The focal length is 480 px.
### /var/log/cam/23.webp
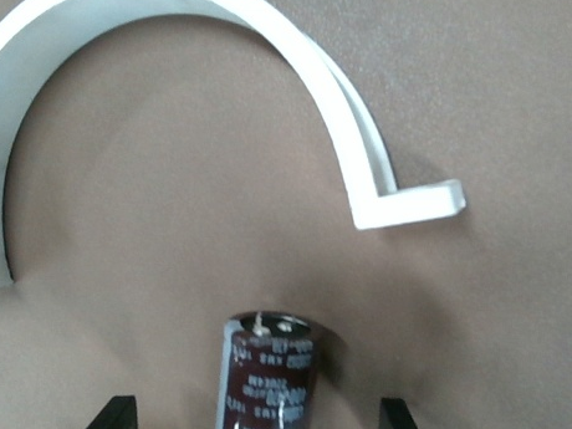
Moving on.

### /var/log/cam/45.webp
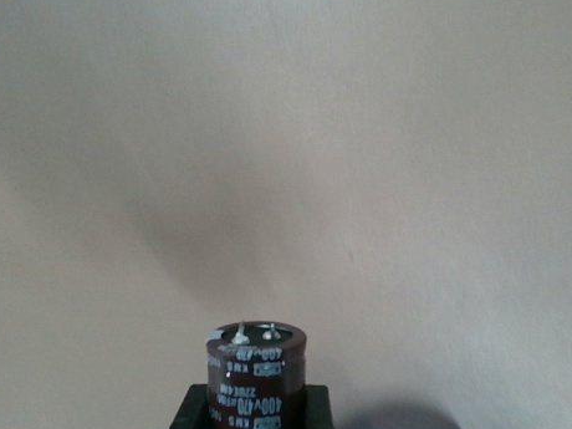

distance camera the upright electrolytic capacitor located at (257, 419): Around 0.129 m.
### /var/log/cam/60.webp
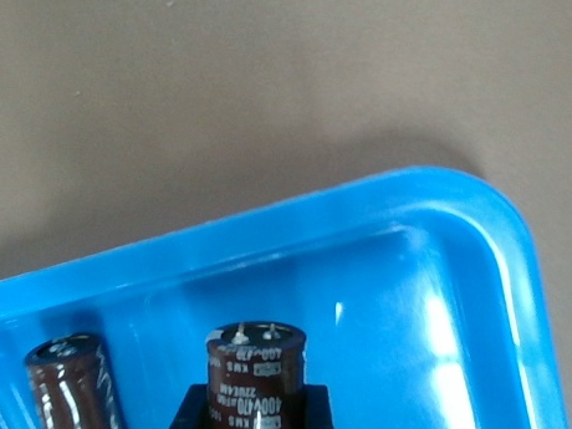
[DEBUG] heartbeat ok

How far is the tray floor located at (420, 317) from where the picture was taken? Approximately 0.184 m.
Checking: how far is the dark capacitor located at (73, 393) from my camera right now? It's about 0.188 m away.
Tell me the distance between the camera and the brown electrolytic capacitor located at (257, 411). About 0.128 m from the camera.
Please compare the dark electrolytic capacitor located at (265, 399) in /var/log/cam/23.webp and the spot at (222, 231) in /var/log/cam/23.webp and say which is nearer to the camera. The closer one is the dark electrolytic capacitor located at (265, 399) in /var/log/cam/23.webp.
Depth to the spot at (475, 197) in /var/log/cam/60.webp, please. About 0.143 m from the camera.
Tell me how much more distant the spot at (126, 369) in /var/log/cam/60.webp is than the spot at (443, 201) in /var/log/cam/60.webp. The gap is 0.061 m.
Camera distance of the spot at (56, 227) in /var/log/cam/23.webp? Looks like 0.186 m.
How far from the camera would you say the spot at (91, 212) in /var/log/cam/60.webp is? That's 0.197 m.
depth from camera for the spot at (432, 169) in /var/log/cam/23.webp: Maybe 0.141 m.
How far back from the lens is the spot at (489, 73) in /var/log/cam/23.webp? Roughly 0.135 m.
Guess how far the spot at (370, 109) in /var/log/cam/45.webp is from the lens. About 0.218 m.
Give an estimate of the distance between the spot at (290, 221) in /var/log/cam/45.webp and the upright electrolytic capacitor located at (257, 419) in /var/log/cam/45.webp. 0.112 m
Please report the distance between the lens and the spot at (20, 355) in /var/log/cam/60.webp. I'd say 0.212 m.
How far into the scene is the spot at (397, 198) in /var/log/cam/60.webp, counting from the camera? Roughly 0.148 m.
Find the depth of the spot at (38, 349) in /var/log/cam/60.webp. Somewhere near 0.195 m.
